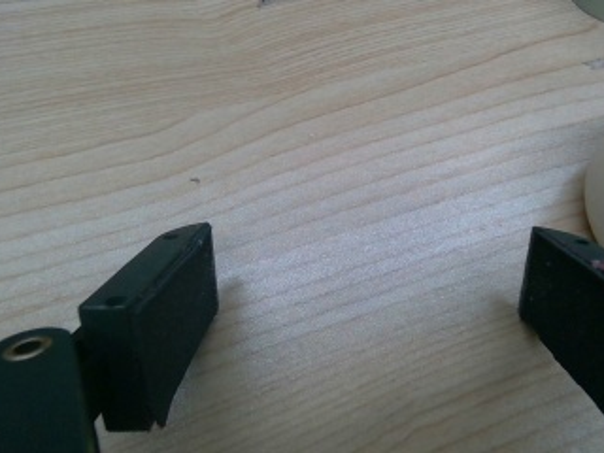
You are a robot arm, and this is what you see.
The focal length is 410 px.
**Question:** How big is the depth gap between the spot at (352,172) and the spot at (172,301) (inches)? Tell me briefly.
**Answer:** Something like 1.9 inches.

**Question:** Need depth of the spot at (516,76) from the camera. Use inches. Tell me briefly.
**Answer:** Roughly 5.4 inches.

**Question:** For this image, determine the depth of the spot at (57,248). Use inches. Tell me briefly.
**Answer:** That's 4.5 inches.

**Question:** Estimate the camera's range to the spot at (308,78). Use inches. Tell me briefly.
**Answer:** The spot at (308,78) sits about 5.6 inches away.

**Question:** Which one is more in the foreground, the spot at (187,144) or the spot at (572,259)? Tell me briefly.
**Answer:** The spot at (572,259), I think.

